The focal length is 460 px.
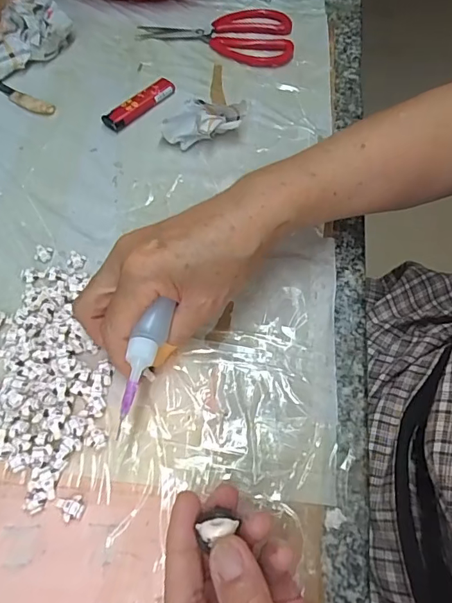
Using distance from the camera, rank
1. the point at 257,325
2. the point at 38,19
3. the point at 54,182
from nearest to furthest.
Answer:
the point at 257,325 < the point at 54,182 < the point at 38,19

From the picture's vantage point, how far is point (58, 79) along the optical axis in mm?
448

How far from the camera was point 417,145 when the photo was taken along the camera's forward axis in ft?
0.96

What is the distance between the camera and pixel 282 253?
35.4 cm

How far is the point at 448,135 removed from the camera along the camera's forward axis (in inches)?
11.60

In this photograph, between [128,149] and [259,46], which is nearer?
[128,149]

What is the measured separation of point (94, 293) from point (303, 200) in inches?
5.42

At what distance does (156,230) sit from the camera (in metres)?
0.27

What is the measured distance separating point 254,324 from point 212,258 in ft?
0.26

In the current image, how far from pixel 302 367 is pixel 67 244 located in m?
0.20

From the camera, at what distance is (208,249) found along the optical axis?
261 millimetres

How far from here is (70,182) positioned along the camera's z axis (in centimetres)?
38.8

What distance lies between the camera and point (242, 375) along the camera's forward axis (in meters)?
0.31

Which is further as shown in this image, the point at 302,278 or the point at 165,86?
the point at 165,86

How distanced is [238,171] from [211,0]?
29.6 centimetres

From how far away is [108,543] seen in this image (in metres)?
0.27

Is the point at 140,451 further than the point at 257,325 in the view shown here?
No

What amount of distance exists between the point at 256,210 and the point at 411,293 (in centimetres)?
23.2

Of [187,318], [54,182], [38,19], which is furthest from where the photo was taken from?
[38,19]

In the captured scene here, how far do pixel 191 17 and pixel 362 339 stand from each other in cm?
41.4

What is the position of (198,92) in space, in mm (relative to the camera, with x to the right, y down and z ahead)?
(-27, -206, 433)

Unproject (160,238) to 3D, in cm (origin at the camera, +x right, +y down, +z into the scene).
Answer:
(-3.7, -3.7, 26.1)

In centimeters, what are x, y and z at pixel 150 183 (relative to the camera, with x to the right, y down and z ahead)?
(-6.3, -10.0, 38.1)
